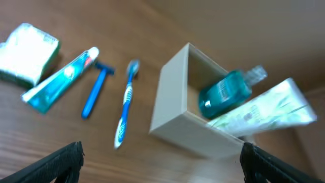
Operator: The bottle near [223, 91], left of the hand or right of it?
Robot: Hmm, right.
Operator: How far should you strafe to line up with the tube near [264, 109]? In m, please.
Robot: 0.181m right or so.
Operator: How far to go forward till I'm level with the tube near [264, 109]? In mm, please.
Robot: About 179mm, forward only.
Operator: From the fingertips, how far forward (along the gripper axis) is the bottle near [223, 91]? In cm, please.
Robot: 28.1cm or so.
